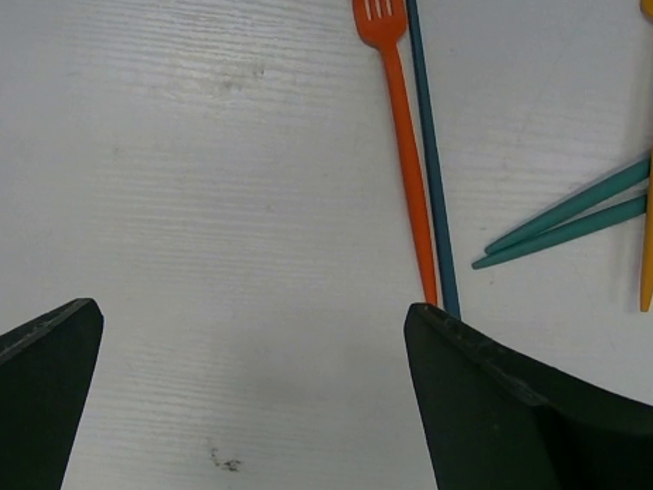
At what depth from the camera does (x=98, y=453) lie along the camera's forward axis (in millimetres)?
266

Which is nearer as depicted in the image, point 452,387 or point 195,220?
point 452,387

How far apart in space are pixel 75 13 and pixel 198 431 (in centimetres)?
20.8

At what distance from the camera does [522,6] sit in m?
0.26

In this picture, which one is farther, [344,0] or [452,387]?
[344,0]

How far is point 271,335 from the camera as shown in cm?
26.6

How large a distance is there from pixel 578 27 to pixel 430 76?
71mm

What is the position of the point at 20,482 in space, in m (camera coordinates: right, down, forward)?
(-0.059, 0.046, 0.100)

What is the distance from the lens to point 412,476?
0.917 ft

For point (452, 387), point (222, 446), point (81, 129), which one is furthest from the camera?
point (222, 446)

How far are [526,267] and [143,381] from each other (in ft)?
0.64

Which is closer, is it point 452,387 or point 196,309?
point 452,387

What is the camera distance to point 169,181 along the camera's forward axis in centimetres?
25.5

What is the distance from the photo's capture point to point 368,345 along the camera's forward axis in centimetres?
27.1

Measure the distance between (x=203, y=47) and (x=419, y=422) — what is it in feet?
0.68

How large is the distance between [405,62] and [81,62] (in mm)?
150

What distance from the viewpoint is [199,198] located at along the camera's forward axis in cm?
25.7

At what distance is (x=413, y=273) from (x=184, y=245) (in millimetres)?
110

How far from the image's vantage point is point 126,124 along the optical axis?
0.25 m

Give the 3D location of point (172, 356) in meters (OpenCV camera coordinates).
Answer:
(-0.075, 0.055, 0.264)

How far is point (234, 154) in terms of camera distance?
0.26 metres

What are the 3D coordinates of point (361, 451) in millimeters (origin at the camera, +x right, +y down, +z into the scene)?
(17, 103, 276)

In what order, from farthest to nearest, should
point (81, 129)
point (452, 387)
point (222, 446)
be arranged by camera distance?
point (222, 446)
point (81, 129)
point (452, 387)
